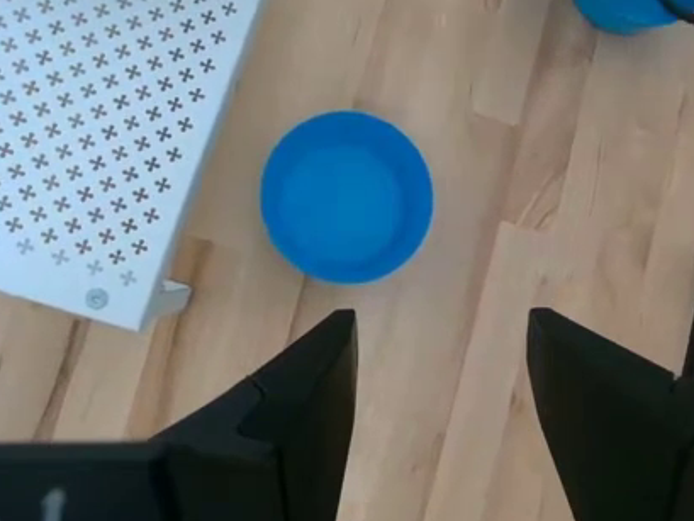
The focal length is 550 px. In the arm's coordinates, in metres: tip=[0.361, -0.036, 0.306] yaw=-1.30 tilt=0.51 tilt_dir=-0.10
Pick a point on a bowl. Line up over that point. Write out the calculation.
Bowl: pixel (345, 194)
Where the gripper would land: (329, 319)
Gap right in the picture ~ 0.011 m
Gap up in the picture ~ 0.096 m
Picture right, in the arm's axes = (cos(yaw), sin(yaw)) = (cos(-1.30), sin(-1.30)) = (0.267, -0.964)
Picture up, in the arm's axes = (-sin(yaw), cos(yaw)) = (0.964, 0.267)
Move = gap right * picture right + gap up * picture up = 0.011 * (0.267, -0.964) + 0.096 * (0.964, 0.267) = (0.095, 0.015) m
Goal = tip + move = (0.361, -0.036) + (0.095, 0.015) = (0.456, -0.021) m
Distance to move = sqrt(0.095**2 + 0.015**2) = 0.096 m
Lined up to begin with (within 0.02 m)? 0.096 >= 0.02, so no
